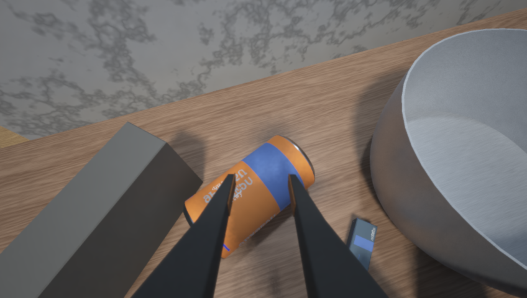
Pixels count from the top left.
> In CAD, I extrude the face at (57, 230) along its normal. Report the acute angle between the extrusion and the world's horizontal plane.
90°
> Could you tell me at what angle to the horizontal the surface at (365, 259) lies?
0°
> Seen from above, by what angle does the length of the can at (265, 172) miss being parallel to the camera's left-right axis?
39°
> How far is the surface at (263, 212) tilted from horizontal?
53°
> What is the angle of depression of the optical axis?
63°
